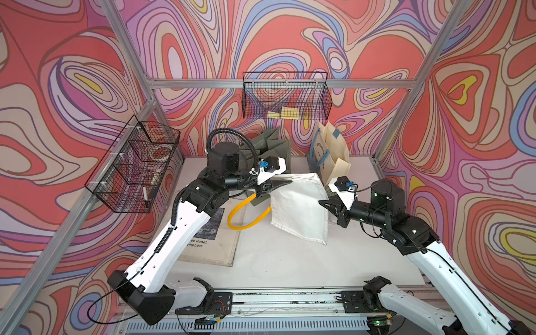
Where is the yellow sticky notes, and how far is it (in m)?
(285, 111), 0.927 m
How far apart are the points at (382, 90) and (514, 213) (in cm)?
66.3
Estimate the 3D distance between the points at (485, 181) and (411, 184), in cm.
34.3
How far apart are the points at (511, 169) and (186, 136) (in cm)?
129.3
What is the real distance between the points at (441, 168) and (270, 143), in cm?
68.5
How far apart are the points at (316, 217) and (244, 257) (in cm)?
37.7
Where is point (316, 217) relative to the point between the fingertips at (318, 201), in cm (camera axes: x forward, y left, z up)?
3.0, 0.0, -5.4
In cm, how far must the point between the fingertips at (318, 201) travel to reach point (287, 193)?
11.2
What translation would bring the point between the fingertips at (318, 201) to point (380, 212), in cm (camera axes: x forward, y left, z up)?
-15.1, -11.4, -0.6
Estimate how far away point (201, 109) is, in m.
1.027
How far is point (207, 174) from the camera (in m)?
0.492
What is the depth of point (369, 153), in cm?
126.7
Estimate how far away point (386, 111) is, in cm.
104.5
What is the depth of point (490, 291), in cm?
62.4
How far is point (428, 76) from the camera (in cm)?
86.9
